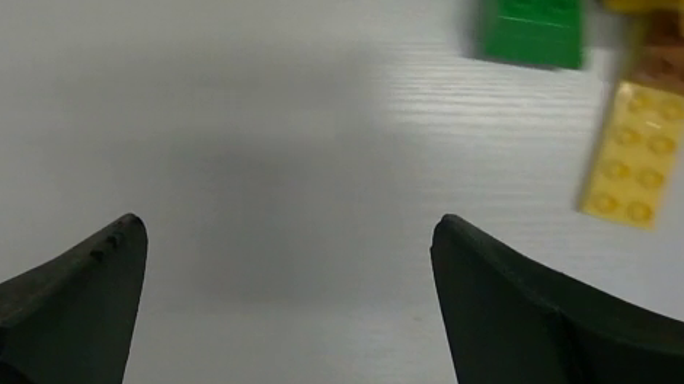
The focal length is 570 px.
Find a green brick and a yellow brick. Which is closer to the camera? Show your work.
Green brick: at (531, 10), depth ~ 23.1 cm
Yellow brick: at (645, 125), depth ~ 25.4 cm
Depths: 23.1 < 25.4
Closer to the camera: green brick
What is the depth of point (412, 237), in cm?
27.9
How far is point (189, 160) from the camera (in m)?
0.286
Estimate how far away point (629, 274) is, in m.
0.270
